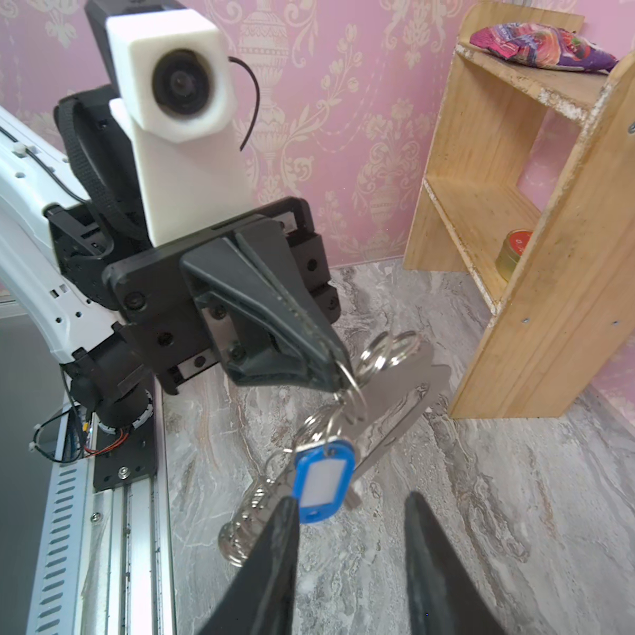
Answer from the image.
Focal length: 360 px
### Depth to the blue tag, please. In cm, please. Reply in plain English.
The depth is 12.2 centimetres.

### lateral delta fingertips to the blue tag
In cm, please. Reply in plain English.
0.7 centimetres left or so.

